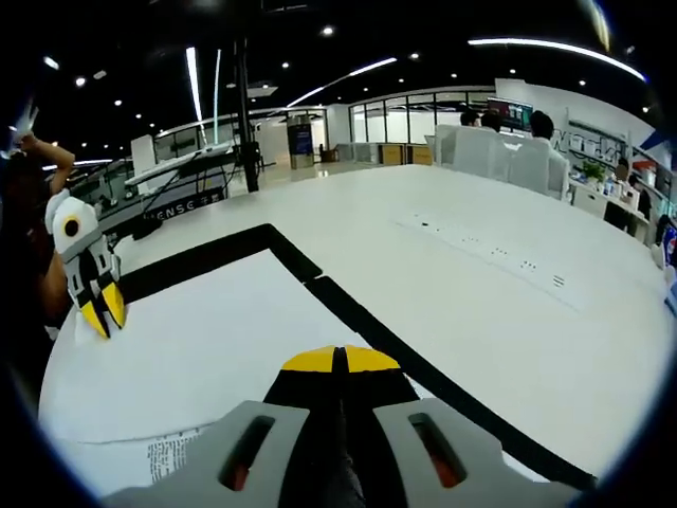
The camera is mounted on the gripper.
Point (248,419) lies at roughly 1.9 inches from the camera.
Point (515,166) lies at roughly 26.8 inches from the camera.
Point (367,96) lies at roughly 198.6 inches from the camera.
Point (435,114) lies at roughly 175.1 inches from the camera.
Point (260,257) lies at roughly 9.8 inches from the camera.
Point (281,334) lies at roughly 5.6 inches from the camera.
